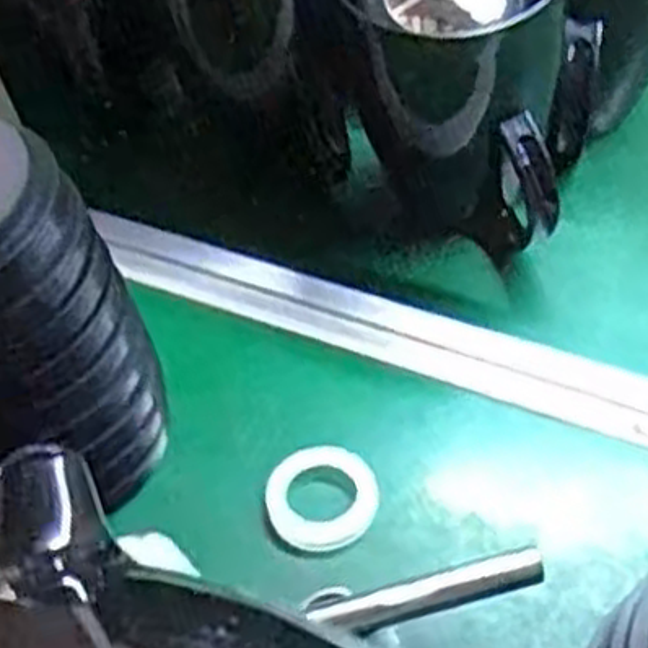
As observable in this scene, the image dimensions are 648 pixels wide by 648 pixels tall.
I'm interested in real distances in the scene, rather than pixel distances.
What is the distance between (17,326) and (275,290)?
8.30 inches

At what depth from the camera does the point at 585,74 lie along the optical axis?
2.254 feet

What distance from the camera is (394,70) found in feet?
2.212

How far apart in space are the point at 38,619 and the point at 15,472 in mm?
36

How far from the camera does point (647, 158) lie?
2.580 feet

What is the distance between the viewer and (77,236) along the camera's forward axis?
53.8 centimetres

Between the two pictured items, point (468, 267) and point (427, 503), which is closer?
point (427, 503)

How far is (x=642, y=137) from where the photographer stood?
0.800 metres

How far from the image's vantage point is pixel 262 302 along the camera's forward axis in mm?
700

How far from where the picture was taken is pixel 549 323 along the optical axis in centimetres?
70.0

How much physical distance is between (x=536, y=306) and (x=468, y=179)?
95 mm

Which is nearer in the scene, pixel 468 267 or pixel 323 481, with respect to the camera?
pixel 323 481

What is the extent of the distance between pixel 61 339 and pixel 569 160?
0.366 metres

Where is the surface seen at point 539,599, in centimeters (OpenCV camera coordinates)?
(11.0, 14.2, 56.9)

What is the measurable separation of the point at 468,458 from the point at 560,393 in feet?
0.214

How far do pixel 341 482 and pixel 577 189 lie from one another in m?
0.272

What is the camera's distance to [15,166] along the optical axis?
0.518 metres

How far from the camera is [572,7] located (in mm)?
664

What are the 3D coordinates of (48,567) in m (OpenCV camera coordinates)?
(-0.061, 0.055, 0.265)

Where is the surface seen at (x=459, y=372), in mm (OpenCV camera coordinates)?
(80, 28, 661)
